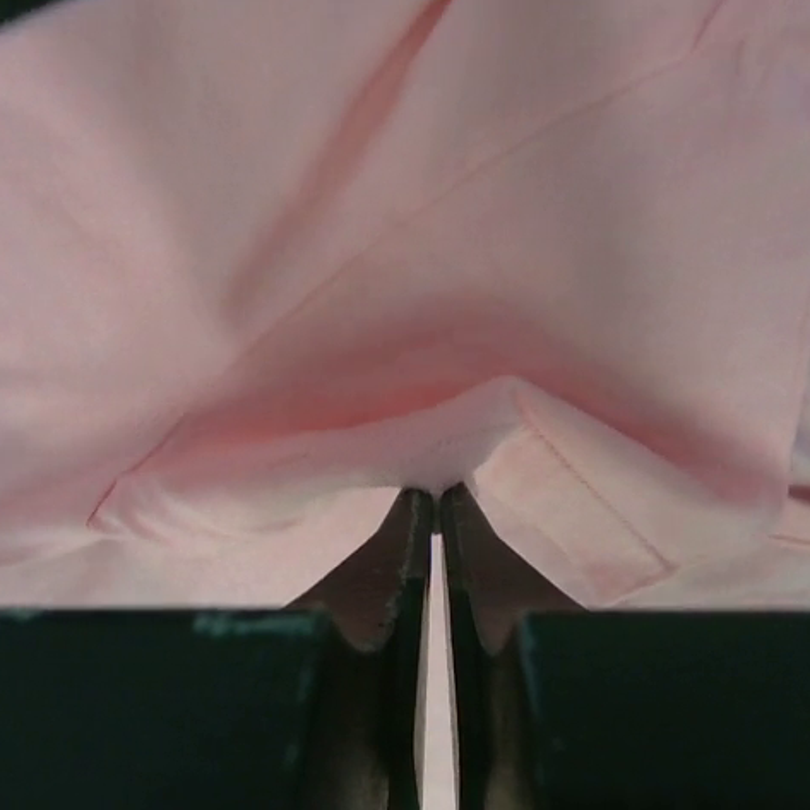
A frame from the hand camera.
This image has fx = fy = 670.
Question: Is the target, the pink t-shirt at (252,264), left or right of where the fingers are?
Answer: Left, I think.

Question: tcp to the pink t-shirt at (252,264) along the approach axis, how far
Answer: Still 1.7in.

